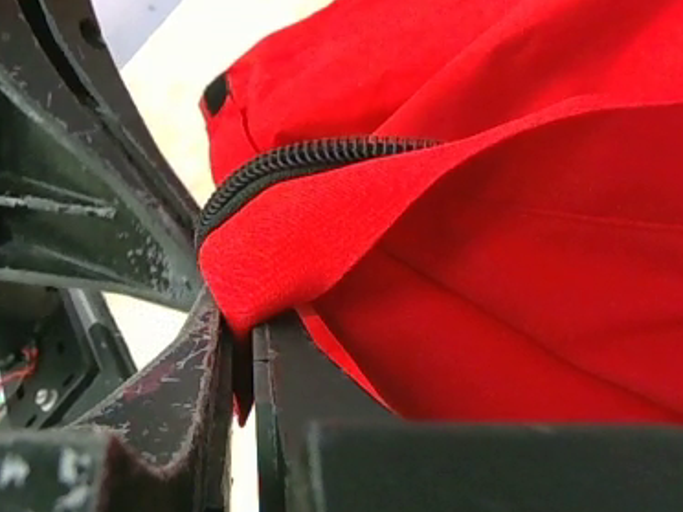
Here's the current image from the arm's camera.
<question>What's the depth of pixel <65, 224> in this frame? (in inches) Leave out the unit.</question>
<answer>7.5</answer>
<question>How far do you reckon pixel <114, 173> is from pixel <665, 454>? (in inches) Leave out the unit.</question>
<answer>6.3</answer>
<question>i need the depth for pixel <114, 173>
(in inches) Leave out the unit.</question>
<answer>7.0</answer>
<question>What distance is pixel <382, 189> from the camera at? (in inches) Leave out the unit.</question>
<answer>5.4</answer>
<question>Estimate depth: pixel <19, 107>. (in inches) Leave out the unit.</question>
<answer>7.0</answer>
<question>Give the depth of pixel <553, 367> relative to the camera. (in inches) Leave out the unit.</question>
<answer>7.2</answer>
<question>Is pixel <665, 454> less than 0.8 in away from where the picture was taken?</question>
<answer>No.</answer>
<question>Tell me the distance from the camera to pixel <581, 336>. (in inches) Leave out the unit.</question>
<answer>7.2</answer>
